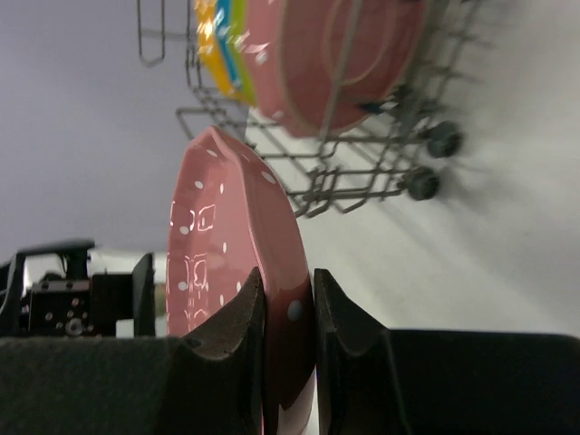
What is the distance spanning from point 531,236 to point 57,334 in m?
0.417

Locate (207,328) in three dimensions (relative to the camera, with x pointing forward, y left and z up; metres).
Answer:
(0.084, 0.020, -0.026)

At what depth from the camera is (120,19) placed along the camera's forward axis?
64.4 cm

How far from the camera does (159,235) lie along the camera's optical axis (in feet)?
3.121

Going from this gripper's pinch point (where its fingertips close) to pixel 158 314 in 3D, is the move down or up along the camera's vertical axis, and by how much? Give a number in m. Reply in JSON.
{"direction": "down", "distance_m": 0.072}

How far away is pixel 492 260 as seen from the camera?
0.315 meters

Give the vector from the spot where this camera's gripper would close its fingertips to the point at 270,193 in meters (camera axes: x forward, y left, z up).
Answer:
(-0.001, 0.008, 0.034)

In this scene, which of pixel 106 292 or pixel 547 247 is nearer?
pixel 547 247

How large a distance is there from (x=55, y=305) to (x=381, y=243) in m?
0.352

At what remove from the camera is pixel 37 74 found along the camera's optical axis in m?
0.641

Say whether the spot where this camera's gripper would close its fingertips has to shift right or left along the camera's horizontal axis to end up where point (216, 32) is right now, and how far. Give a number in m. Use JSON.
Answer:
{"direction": "left", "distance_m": 0.067}

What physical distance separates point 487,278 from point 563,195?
3.76 inches

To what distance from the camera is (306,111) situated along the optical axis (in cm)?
28.6

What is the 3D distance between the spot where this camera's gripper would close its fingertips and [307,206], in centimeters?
15.1

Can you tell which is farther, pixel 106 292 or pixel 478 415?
pixel 106 292

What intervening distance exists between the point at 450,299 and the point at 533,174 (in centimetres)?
14.2

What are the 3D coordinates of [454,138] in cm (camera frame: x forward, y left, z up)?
(32.6, -14.7, 7.5)

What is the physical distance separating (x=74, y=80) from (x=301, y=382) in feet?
2.501

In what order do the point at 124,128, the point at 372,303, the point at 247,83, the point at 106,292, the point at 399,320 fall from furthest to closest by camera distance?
the point at 124,128 > the point at 372,303 > the point at 399,320 > the point at 106,292 > the point at 247,83

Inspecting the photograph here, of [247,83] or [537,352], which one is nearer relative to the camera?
[537,352]

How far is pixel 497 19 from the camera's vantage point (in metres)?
0.297

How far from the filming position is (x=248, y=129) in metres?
0.812

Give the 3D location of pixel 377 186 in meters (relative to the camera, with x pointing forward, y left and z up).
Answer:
(0.439, -0.102, 0.042)

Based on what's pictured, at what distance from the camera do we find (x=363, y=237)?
0.470 m

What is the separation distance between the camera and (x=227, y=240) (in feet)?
0.744

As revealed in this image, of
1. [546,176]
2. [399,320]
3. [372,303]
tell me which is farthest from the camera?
[372,303]

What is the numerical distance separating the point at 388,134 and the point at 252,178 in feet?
0.999
